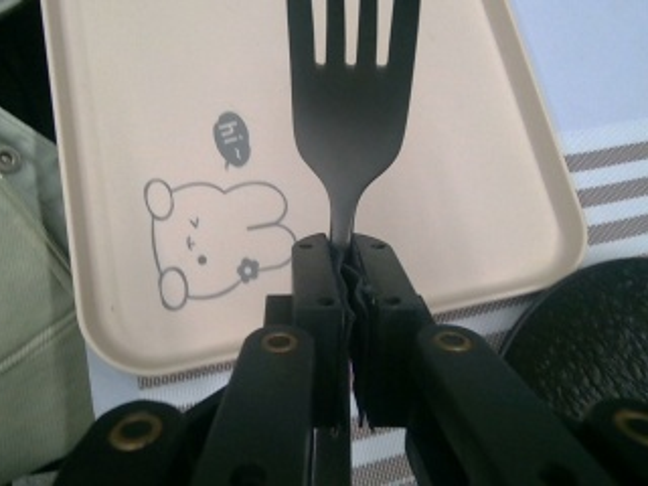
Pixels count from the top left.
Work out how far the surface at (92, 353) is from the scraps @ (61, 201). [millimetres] Not in the image
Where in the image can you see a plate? (630, 325)
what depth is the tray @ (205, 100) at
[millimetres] 238
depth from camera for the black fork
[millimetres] 87
